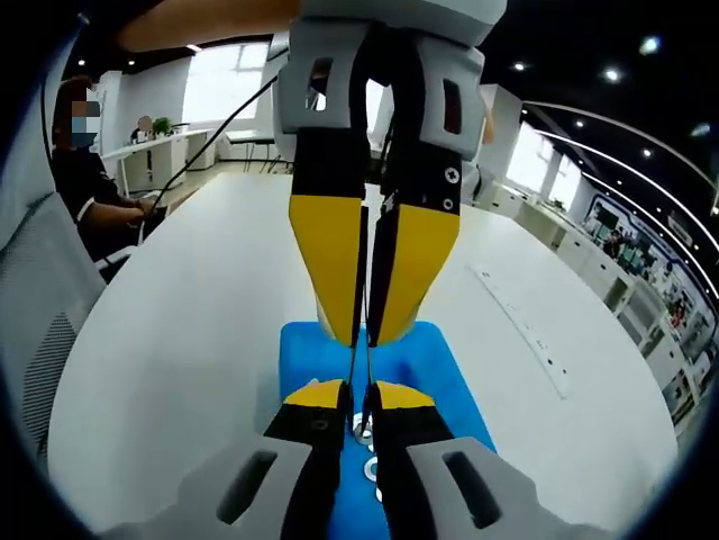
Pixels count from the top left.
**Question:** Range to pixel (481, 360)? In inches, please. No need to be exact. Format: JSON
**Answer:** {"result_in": 9}

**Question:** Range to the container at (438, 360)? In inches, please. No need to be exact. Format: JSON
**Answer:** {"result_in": 7}

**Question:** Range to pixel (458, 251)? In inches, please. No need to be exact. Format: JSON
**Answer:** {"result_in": 17}

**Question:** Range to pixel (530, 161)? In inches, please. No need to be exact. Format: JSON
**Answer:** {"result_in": 147}

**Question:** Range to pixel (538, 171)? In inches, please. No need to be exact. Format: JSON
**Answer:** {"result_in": 152}

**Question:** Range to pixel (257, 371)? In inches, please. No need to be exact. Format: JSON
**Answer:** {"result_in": 7}

